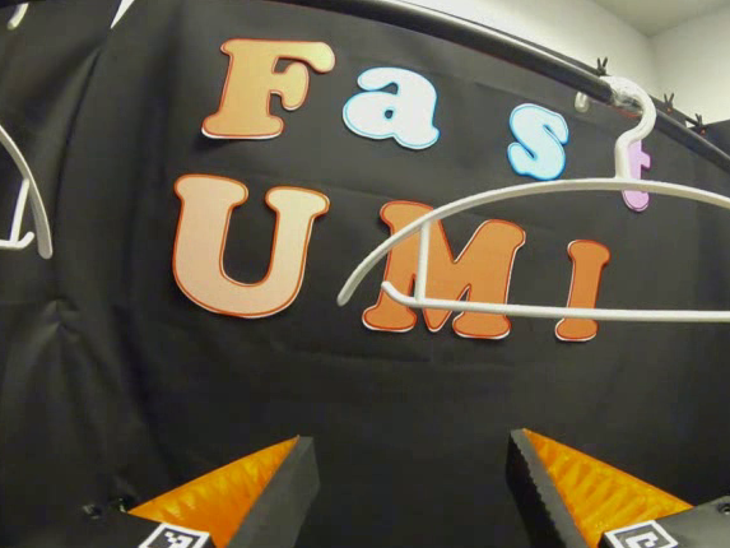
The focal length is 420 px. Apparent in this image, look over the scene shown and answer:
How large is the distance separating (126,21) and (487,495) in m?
1.610

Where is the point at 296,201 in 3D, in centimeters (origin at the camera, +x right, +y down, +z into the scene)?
(-13.7, -15.8, 77.8)

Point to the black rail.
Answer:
(362, 1)

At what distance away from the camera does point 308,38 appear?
0.869 metres

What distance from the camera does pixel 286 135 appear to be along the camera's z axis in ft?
2.670

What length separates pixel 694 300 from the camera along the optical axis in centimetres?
89.9

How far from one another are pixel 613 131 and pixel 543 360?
821 mm

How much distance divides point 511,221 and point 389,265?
12.60 inches

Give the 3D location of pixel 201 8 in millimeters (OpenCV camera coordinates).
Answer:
(-461, -780, 796)

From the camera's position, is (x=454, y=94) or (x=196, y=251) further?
(x=454, y=94)

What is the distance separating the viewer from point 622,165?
0.772ft

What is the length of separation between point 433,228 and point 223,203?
16.89 inches

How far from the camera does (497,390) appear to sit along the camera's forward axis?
800mm

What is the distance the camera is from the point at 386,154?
0.858 meters

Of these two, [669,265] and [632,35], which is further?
[632,35]

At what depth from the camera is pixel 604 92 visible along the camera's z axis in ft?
0.768

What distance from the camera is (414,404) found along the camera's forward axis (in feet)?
2.525

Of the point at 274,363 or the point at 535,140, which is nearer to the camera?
the point at 274,363
